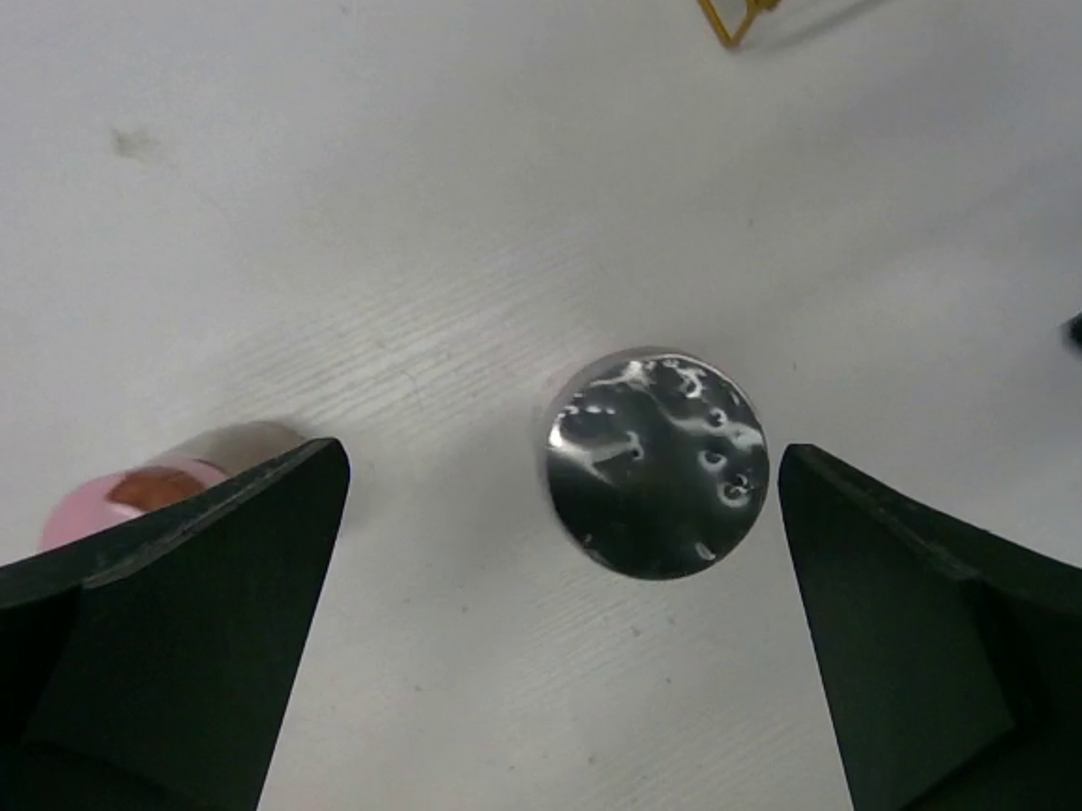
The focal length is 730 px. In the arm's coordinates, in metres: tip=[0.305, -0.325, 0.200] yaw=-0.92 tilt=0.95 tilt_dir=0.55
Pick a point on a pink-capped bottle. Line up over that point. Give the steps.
Pink-capped bottle: pixel (111, 502)
Going straight down, the gripper lands at: (550, 450)
Error right in the image ~ -0.122 m
Error up in the image ~ -0.017 m
Image right, in the arm's axes = (cos(yaw), sin(yaw)) = (cos(-0.92), sin(-0.92)) = (0.606, -0.796)
Image up, in the arm's axes = (-sin(yaw), cos(yaw)) = (0.796, 0.606)
Move = error right * image right + error up * image up = -0.122 * (0.606, -0.796) + (-0.017) * (0.796, 0.606) = (-0.087, 0.087) m
Goal = tip + move = (0.305, -0.325) + (-0.087, 0.087) = (0.218, -0.238) m
Length of the move = sqrt((-0.087)**2 + 0.087**2) = 0.123 m
Already lined up (within 0.02 m)? 0.123 >= 0.02, so no
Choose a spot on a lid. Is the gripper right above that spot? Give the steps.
Lid: pixel (657, 463)
Going straight down, the gripper lands at: (550, 450)
Error right in the image ~ 0.026 m
Error up in the image ~ -0.004 m
Image right, in the arm's axes = (cos(yaw), sin(yaw)) = (cos(-0.92), sin(-0.92)) = (0.606, -0.796)
Image up, in the arm's axes = (-sin(yaw), cos(yaw)) = (0.796, 0.606)
Move = error right * image right + error up * image up = 0.026 * (0.606, -0.796) + (-0.004) * (0.796, 0.606) = (0.013, -0.023) m
Goal = tip + move = (0.305, -0.325) + (0.013, -0.023) = (0.318, -0.348) m
Length of the move = sqrt(0.013**2 + (-0.023)**2) = 0.026 m
Lined up (within 0.02 m)? 0.026 >= 0.02, so no
